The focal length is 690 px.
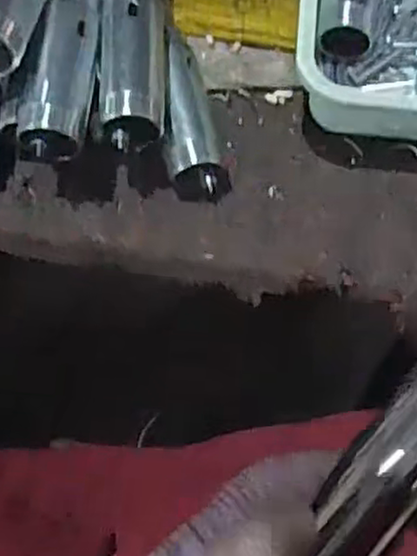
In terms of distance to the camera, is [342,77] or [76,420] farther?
[76,420]

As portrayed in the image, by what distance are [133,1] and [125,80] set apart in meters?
0.034

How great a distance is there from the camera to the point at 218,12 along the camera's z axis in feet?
1.103

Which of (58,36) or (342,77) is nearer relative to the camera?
(58,36)

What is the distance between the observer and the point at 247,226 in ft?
1.025

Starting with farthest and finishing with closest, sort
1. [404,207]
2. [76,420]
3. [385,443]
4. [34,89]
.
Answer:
1. [76,420]
2. [404,207]
3. [34,89]
4. [385,443]

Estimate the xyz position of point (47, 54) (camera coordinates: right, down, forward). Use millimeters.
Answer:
(-63, -87, 281)

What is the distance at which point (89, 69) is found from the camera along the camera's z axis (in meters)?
0.289

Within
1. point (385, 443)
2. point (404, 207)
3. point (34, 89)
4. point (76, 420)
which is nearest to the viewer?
point (385, 443)

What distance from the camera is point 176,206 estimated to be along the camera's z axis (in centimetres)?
31.4

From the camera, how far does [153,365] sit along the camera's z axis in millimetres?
855

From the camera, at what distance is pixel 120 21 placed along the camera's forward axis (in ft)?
0.951

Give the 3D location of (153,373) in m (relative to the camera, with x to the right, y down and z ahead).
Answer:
(-0.067, 0.118, 0.851)

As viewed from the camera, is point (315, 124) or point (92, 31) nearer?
point (92, 31)

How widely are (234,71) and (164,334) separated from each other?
56.7 centimetres

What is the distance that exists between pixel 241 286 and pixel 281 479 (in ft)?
0.306

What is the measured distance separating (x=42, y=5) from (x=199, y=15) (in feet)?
0.269

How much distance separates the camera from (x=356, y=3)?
30.1cm

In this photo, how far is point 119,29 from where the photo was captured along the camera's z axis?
289 mm

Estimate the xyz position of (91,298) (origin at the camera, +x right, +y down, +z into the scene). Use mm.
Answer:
(-136, 25, 821)

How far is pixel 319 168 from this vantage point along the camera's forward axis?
0.316 metres

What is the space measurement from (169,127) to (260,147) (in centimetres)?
4.5

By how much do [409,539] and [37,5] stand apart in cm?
35.7
